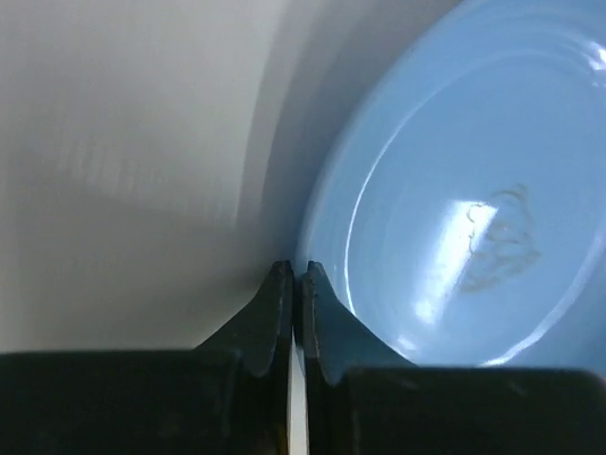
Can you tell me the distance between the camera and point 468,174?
0.161 meters

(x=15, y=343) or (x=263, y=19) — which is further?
(x=263, y=19)

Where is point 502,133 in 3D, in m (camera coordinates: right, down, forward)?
(0.072, -0.034, 0.160)

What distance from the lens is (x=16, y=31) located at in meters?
0.075

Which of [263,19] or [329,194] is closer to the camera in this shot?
[263,19]

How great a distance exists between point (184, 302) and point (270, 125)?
0.054m

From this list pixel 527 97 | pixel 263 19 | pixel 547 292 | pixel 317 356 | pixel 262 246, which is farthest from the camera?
pixel 547 292

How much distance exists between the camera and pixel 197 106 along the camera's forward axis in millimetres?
105

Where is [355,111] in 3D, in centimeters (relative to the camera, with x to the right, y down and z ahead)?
(1.6, -3.5, 13.2)

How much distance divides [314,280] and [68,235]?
0.200ft

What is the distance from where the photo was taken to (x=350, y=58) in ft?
0.446

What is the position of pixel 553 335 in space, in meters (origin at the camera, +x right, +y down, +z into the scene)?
(0.120, 0.052, 0.214)

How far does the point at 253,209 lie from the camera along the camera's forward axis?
4.96 inches

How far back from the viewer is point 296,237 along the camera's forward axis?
0.142 m

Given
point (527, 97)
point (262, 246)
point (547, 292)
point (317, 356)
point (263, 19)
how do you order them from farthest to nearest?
point (547, 292) > point (527, 97) > point (262, 246) > point (263, 19) > point (317, 356)

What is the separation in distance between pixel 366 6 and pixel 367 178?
53 mm

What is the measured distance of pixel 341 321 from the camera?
3.65 inches

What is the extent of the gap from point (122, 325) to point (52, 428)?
80 millimetres

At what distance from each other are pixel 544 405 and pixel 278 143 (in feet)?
0.339

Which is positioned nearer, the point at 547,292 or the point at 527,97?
the point at 527,97

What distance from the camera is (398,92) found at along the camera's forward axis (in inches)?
5.26

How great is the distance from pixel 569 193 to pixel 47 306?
0.195 meters

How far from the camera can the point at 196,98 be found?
0.342 feet
